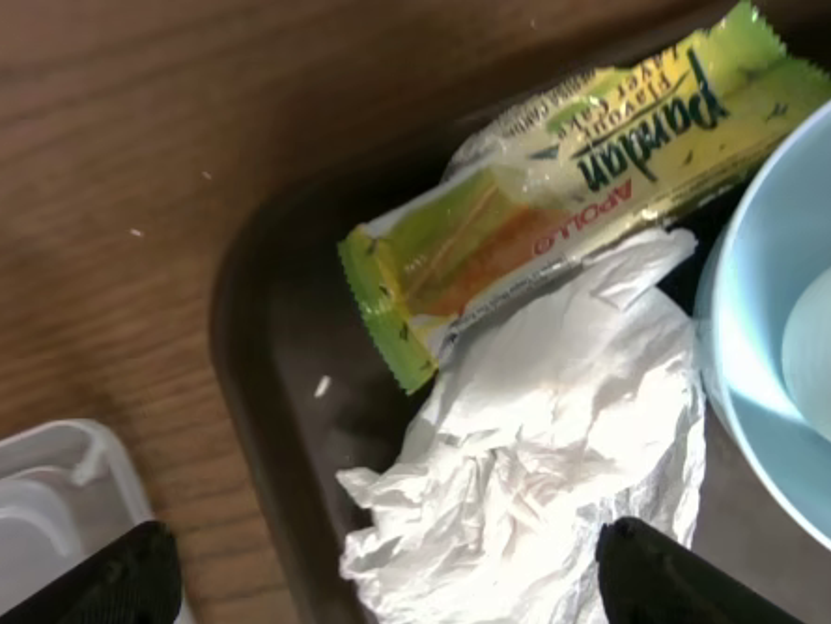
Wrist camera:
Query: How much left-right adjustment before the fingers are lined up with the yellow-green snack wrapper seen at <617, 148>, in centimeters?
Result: right by 6.7 centimeters
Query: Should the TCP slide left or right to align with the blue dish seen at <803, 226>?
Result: right
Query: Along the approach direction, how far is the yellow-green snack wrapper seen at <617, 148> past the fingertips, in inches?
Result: roughly 4.2 inches
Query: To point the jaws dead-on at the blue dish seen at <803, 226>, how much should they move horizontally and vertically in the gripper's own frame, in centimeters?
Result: right by 11.5 centimeters; up by 2.7 centimeters
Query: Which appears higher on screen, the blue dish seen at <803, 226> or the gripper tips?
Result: the blue dish seen at <803, 226>
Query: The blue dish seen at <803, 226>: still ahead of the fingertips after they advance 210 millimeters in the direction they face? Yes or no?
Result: no
